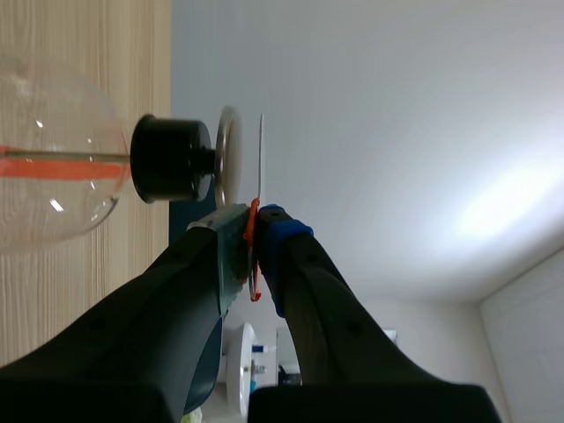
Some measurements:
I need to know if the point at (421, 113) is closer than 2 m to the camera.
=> yes
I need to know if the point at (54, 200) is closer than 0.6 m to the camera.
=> yes
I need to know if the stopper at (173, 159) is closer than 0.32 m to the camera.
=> yes
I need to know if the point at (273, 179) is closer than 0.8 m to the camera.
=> no
